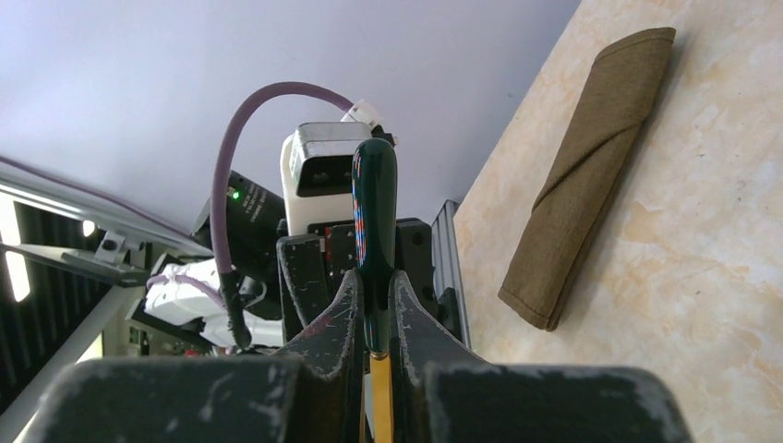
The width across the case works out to 6.0 cm.
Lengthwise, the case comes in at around 24.8 cm.
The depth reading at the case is 32.0 cm.
